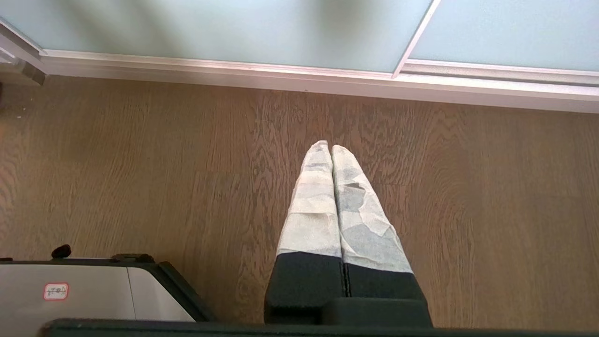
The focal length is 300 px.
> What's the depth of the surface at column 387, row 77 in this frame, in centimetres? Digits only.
69.9
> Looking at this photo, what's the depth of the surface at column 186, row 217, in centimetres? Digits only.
68.4
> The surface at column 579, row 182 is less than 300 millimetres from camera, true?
nope
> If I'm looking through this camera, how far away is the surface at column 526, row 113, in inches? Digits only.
30.1
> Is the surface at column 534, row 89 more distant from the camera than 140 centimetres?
nope
